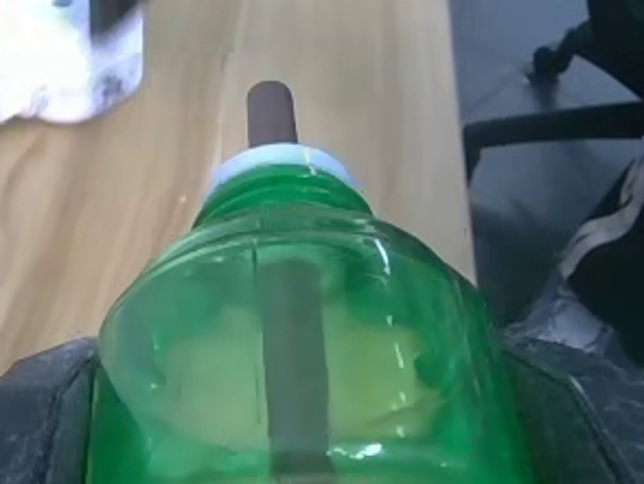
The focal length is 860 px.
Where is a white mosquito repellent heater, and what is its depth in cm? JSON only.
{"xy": [33, 66], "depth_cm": 32.5}
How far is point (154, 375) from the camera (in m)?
0.081
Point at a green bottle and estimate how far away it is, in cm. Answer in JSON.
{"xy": [312, 478], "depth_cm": 7.0}
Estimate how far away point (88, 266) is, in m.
0.308
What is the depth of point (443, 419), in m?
0.074
